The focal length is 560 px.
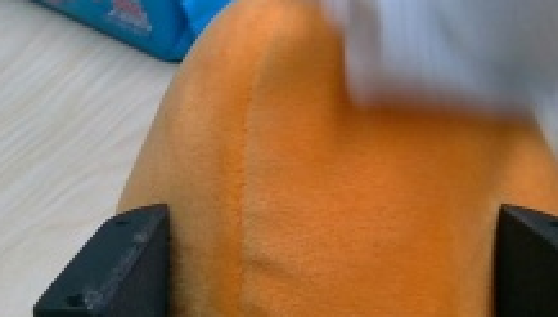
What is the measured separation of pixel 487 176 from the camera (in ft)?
0.295

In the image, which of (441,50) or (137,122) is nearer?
(441,50)

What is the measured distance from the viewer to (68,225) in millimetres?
213

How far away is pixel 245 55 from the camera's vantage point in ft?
0.289

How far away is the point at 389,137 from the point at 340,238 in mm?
18

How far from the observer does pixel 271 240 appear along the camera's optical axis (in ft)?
0.255

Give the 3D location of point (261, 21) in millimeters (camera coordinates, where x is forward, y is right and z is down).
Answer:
(91, -3, -22)

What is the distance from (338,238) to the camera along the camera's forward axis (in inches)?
3.08

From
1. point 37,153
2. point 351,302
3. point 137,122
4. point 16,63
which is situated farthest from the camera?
point 16,63

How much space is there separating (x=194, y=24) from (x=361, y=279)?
9.40 inches

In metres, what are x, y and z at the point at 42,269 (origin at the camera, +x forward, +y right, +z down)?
(0.195, -0.084, 0.040)

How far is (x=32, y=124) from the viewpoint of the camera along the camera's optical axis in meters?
0.261

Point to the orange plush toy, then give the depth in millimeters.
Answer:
(343, 284), 76 millimeters

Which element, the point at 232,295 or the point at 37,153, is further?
the point at 37,153

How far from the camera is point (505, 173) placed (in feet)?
0.305

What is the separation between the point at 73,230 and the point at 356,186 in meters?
0.160

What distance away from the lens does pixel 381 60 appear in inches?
3.49

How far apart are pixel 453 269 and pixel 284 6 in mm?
49
